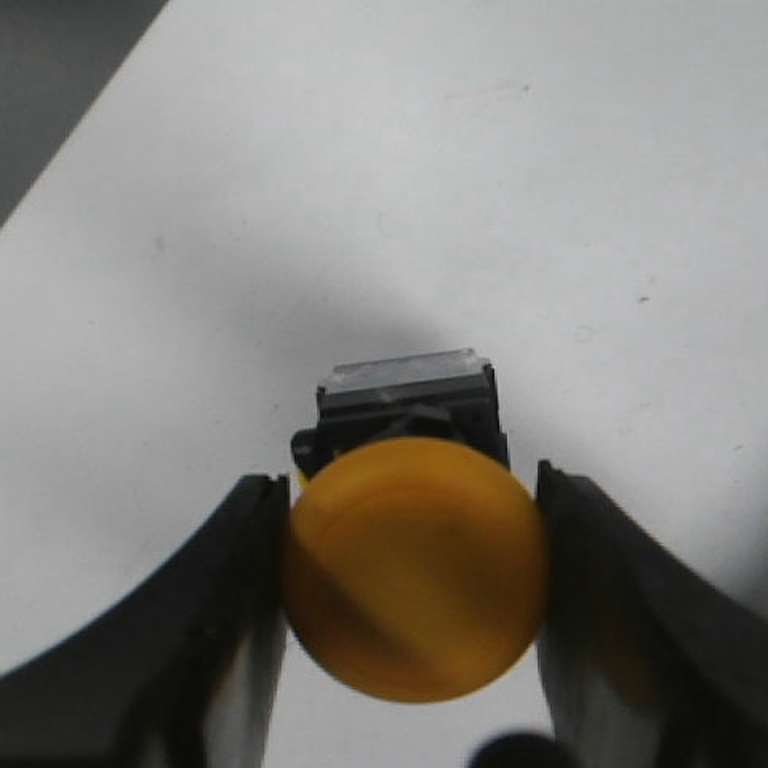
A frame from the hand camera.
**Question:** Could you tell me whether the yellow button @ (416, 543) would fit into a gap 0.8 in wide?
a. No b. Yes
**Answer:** a

